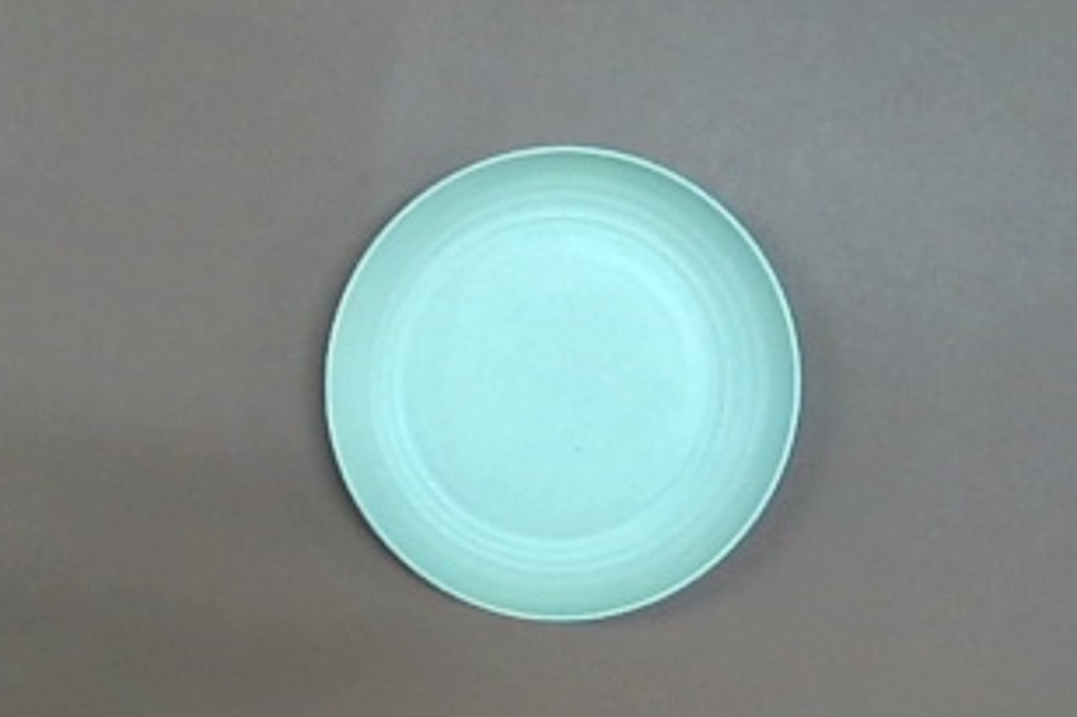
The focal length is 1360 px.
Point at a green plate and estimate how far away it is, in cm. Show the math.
Pixel: (561, 379)
Opposite edges: (323, 386), (802, 386)
Apparent size = 802 - 323 = 479 px
Physical size ~ 22.6 cm
Distance from the camera = focal length * physical size / apparent size = 1360 * 22.6 / 479 = 64.2 cm
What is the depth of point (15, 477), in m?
0.677
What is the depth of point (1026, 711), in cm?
67.6
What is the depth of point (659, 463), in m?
0.656
